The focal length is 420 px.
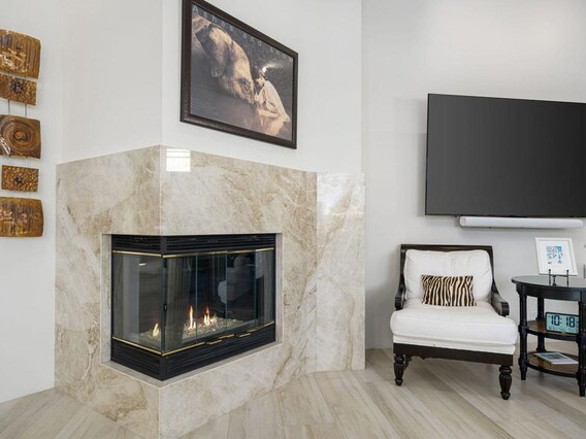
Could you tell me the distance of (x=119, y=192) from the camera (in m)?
2.29

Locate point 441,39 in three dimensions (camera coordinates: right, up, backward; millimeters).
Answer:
(1356, 1648, -3784)

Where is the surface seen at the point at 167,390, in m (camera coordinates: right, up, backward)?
(-0.62, -0.84, -2.07)

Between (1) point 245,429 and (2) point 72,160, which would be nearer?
(1) point 245,429

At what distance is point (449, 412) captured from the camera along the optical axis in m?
2.38

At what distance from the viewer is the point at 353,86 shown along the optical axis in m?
3.26

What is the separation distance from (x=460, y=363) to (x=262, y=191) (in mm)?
2078

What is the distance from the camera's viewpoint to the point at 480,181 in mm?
3601

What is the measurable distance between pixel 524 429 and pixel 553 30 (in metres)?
3.62

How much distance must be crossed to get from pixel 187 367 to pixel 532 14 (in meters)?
4.27

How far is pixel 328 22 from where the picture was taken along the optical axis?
319 cm

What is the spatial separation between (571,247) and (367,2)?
2.63m

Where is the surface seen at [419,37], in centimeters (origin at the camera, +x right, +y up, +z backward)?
(115, 165, -376)

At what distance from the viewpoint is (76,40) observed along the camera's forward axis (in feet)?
8.62

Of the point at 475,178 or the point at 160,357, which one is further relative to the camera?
the point at 475,178

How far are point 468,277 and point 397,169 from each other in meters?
1.15

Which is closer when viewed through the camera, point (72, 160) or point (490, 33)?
point (72, 160)

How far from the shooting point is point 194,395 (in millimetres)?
2192

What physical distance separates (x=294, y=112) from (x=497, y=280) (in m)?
2.48

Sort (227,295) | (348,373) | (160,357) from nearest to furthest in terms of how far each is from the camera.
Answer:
(160,357)
(227,295)
(348,373)

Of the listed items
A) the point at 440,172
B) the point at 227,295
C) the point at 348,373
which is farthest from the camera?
the point at 440,172

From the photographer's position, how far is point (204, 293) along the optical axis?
2.39 m

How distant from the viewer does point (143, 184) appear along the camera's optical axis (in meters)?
2.14
